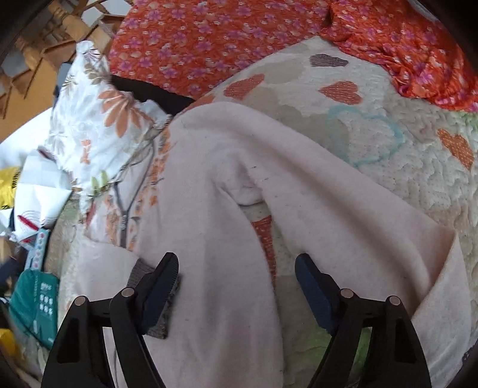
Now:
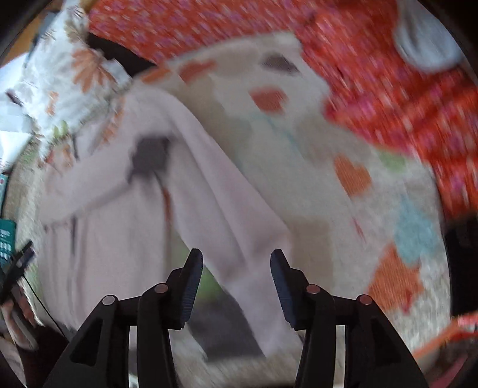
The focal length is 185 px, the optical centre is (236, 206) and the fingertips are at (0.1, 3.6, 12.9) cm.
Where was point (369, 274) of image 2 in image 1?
out of view
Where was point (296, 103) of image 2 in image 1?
[369, 88]
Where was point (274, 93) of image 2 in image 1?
[343, 85]
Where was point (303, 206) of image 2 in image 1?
[439, 193]
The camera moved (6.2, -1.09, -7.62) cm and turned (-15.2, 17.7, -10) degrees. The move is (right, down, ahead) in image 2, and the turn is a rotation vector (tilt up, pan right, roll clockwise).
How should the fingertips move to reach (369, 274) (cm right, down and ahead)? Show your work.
Match in image 1: out of view, so can't triangulate
Depth by eye ≈ 16.2 cm
Right of the camera ≈ 15.4 cm
Down from the camera ≈ 7.9 cm
Offset = (right, down, depth) - fingertips = (15.4, 7.9, 16.2) - (0.1, 3.6, 12.9) = (15.3, 4.3, 3.3) cm
Would the fingertips close on that exact spot? no
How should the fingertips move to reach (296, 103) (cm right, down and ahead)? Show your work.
Match in image 1: (369, 88)
Lens distortion: too large to triangulate
Depth by eye ≈ 24.4 cm
Right of the camera ≈ 9.5 cm
Down from the camera ≈ -16.1 cm
Offset = (right, down, depth) - fingertips = (9.5, -16.1, 24.4) - (0.1, 3.6, 12.9) = (9.4, -19.7, 11.5) cm
Would the fingertips close on that exact spot? no
